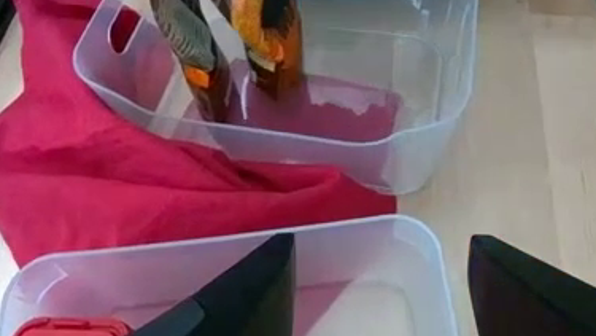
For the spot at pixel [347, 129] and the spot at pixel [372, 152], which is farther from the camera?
the spot at pixel [347, 129]
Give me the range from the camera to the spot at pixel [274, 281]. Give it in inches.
3.3 inches
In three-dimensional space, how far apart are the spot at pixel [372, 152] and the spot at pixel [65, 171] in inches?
6.3 inches
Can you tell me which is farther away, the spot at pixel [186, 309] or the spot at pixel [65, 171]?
the spot at pixel [65, 171]
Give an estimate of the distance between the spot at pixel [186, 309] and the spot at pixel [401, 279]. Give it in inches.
8.4 inches
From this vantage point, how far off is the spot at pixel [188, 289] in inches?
10.4 inches
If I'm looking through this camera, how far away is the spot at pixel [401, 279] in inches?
10.6 inches
